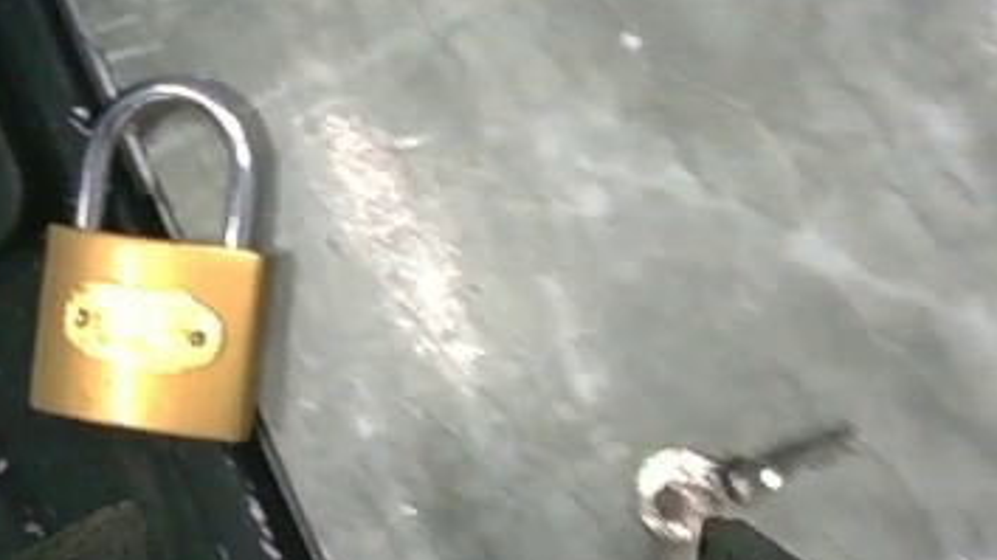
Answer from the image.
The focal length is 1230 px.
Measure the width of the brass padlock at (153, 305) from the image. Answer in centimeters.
3.7 cm

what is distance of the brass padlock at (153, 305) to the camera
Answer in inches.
7.8 in

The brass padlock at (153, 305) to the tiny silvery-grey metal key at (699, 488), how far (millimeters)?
91 mm

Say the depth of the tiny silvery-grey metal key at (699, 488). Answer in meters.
0.188 m

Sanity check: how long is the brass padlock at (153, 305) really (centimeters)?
5.8 cm

